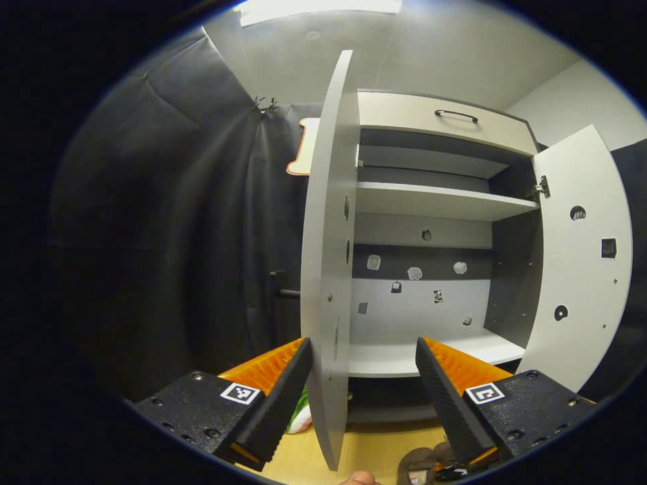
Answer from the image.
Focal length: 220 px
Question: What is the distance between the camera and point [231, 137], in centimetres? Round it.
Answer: 71 cm.

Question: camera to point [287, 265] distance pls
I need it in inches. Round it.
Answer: 33 in.

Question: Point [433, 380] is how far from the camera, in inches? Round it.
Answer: 3 in.

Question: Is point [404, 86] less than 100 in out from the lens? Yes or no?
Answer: Yes.

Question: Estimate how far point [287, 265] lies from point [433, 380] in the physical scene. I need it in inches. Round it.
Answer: 30 in.

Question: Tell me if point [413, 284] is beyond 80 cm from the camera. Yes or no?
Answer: No.

